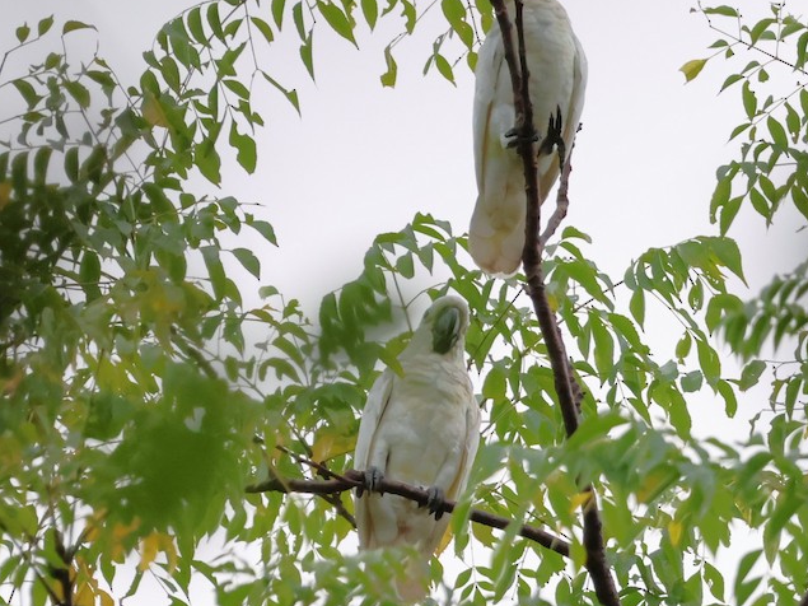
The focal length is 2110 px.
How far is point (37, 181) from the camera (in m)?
1.234
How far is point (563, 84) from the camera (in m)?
3.026
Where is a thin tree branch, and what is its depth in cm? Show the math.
Location: (409, 494)
Opposite edges: (247, 488), (568, 540)
Size in the image = √((568 - 247)² + (540 - 488)²) = 325 px
Actual size ≈ 37.0 cm
Depth = focal length · actual size / size in the image = 2110 · 37.0 / 325 = 240.2 cm
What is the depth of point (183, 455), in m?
1.209
